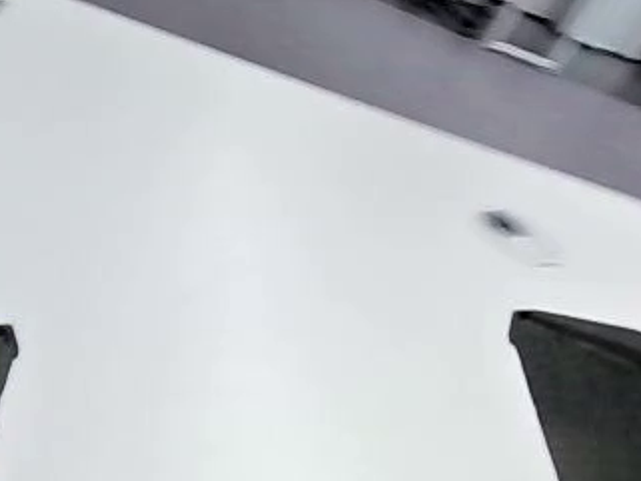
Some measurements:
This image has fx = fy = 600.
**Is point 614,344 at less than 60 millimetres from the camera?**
No

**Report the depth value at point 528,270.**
Approx. 50.0 centimetres

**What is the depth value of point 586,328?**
Approx. 9.2 centimetres

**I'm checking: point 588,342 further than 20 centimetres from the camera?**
No

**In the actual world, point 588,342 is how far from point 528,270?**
Approx. 43.2 centimetres

